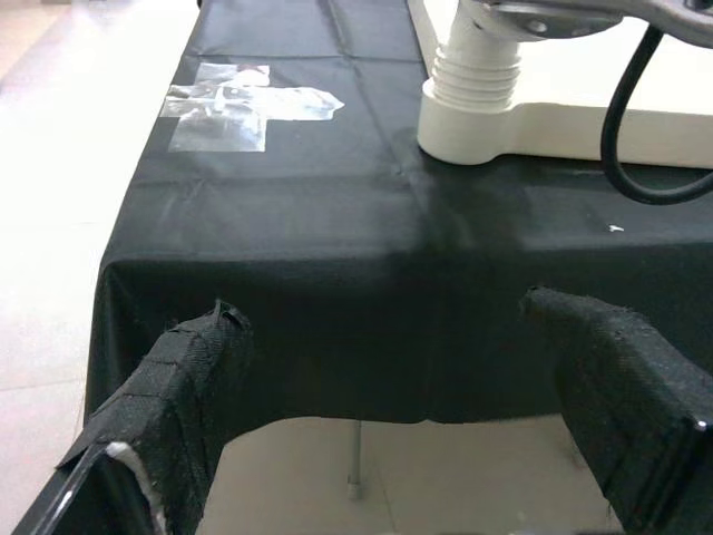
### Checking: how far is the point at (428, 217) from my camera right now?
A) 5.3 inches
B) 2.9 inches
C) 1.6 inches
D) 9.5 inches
D

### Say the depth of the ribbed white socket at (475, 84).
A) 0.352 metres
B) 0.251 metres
B

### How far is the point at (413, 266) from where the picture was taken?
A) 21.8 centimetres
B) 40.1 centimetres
A

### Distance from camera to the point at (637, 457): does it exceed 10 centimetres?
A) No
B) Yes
A

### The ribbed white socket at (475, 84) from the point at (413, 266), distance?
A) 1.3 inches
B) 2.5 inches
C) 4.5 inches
C

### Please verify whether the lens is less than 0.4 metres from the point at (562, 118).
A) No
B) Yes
B

